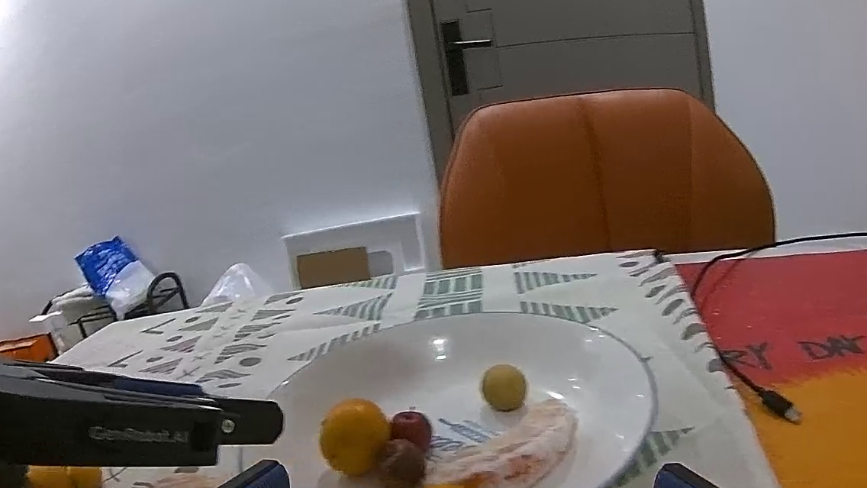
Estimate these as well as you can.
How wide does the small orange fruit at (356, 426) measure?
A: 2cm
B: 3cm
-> B
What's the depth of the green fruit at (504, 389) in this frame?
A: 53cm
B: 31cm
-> B
